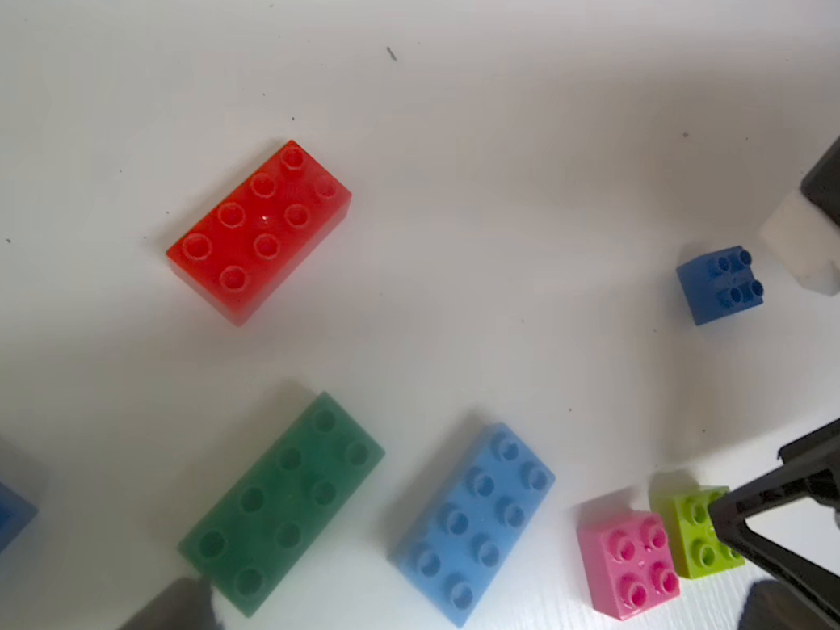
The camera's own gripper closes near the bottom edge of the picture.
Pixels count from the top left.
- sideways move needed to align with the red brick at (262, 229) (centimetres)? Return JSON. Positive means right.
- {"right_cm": -8.1}
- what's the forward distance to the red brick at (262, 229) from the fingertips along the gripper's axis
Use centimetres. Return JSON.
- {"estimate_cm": 13.0}
